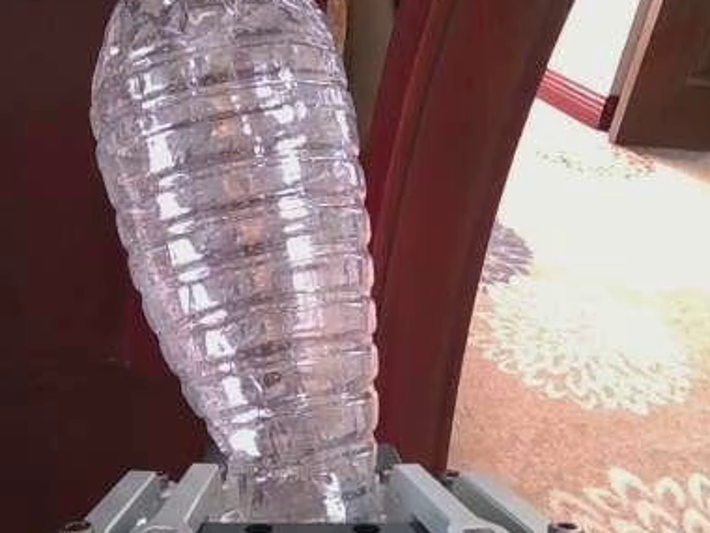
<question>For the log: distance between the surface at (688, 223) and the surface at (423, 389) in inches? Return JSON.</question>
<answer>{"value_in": 51.3}</answer>
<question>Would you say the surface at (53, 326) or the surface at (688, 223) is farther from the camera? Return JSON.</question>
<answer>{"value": "surface at (688, 223)"}</answer>
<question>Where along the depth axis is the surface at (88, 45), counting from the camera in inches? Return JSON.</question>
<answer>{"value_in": 25.1}</answer>
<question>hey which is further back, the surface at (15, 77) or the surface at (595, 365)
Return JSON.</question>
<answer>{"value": "surface at (595, 365)"}</answer>
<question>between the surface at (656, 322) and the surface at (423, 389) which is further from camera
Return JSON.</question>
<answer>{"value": "surface at (656, 322)"}</answer>
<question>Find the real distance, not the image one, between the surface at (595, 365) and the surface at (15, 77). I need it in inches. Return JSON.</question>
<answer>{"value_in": 33.6}</answer>
